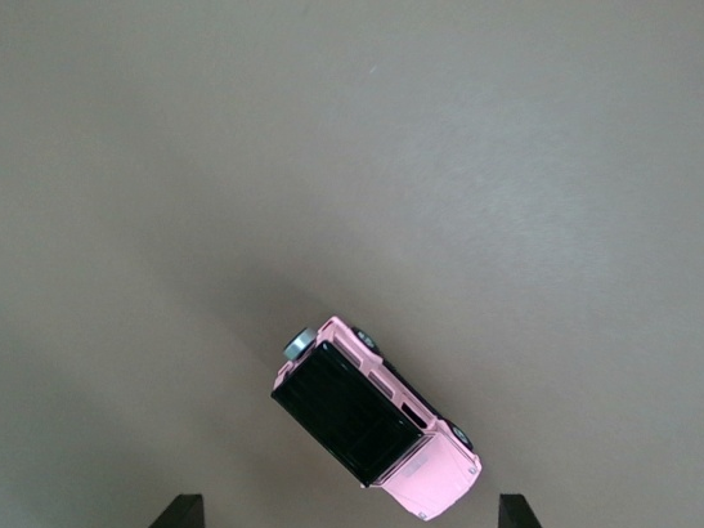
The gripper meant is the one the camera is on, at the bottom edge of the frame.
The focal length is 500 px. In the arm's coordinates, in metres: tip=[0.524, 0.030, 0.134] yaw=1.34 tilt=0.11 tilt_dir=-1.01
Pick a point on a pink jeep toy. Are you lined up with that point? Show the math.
Pink jeep toy: pixel (335, 385)
Going straight down, the gripper lands at: (376, 408)
Error right in the picture ≈ -0.021 m
Error up in the picture ≈ 0.012 m
Picture right, in the arm's axes = (cos(yaw), sin(yaw)) = (cos(1.34), sin(1.34)) = (0.229, 0.973)
Picture up, in the arm's axes = (-sin(yaw), cos(yaw)) = (-0.973, 0.229)
Move = error right * picture right + error up * picture up = -0.021 * (0.229, 0.973) + 0.012 * (-0.973, 0.229) = (-0.016, -0.018) m
Goal = tip + move = (0.524, 0.030) + (-0.016, -0.018) = (0.508, 0.012) m
Distance to move = sqrt((-0.016)^2 + (-0.018)^2) = 0.024 m
Lined up (within 0.02 m)? 0.024 >= 0.02, so no
